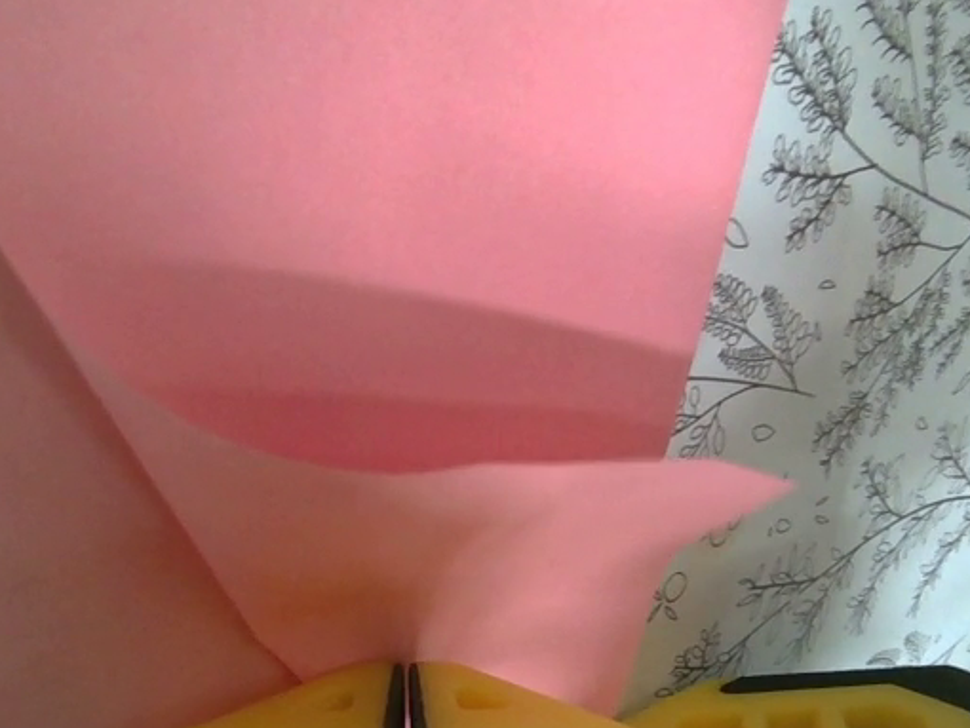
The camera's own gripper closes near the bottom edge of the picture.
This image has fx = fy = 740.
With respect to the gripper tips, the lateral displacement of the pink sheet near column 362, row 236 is 0.5 centimetres left.
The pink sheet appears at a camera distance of 7.3 centimetres.
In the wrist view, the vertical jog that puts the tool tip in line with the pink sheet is 5.6 centimetres up.
